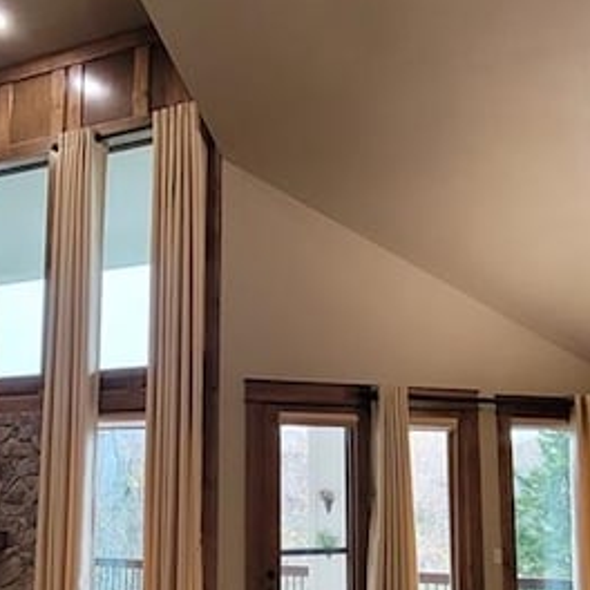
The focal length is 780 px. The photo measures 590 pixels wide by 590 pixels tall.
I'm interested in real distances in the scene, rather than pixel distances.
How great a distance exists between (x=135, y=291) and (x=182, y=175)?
100 centimetres

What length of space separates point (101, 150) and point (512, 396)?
3967mm

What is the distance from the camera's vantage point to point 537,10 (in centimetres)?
424

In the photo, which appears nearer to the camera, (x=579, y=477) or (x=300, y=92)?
(x=300, y=92)

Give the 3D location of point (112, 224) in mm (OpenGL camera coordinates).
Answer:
(-1521, 556, -6561)

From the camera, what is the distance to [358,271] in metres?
6.16

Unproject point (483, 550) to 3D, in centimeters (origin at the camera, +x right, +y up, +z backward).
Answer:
(152, -208, -614)

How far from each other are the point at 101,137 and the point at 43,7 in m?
1.02

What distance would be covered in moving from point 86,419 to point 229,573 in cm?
162

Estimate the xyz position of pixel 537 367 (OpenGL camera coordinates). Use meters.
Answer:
(2.05, -0.65, -6.68)

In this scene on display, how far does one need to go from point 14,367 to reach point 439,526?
380 cm

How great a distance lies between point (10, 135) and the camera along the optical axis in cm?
697

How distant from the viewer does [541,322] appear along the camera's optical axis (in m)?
6.56

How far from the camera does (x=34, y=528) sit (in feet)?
19.7

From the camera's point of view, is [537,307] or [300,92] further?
[537,307]

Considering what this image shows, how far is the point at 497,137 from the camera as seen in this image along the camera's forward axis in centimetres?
498

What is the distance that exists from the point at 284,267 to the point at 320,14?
1935 mm

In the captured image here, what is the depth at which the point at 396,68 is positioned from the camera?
15.6 feet

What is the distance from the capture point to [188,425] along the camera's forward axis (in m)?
5.47

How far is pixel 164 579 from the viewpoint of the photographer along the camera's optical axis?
5220 mm
